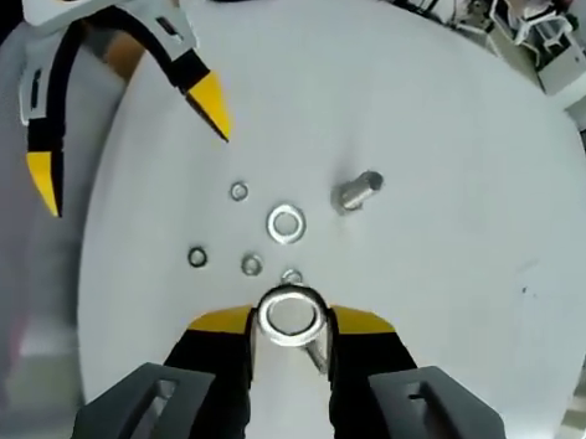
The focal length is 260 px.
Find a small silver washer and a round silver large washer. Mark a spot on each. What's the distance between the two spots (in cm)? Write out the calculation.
Small silver washer: pixel (238, 191), depth ~ 24.3 cm
Round silver large washer: pixel (283, 210), depth ~ 24.3 cm
Gap in the image plane ~ 4.5 cm
Depth gap = 24.3 - 24.3 = 0.0 cm
Total distance = sqrt(gap in the image plane**2 + depth gap**2) = sqrt(4.5**2 + 0.0**2) = 4.5 cm
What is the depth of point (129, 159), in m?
0.24
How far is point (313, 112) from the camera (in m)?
0.27
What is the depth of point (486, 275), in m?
0.25
